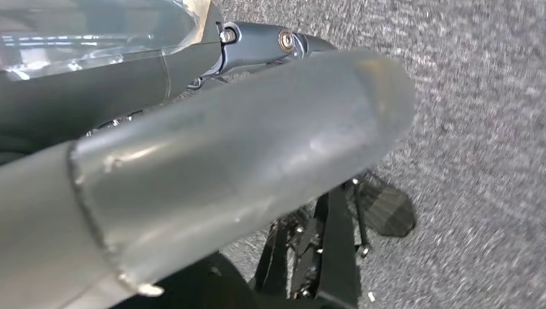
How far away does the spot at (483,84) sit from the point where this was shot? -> 48.5 centimeters
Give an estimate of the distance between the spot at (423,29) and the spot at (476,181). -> 26.7 centimeters
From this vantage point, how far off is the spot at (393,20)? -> 53.5 centimeters
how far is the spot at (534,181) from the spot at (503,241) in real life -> 11.1 centimeters
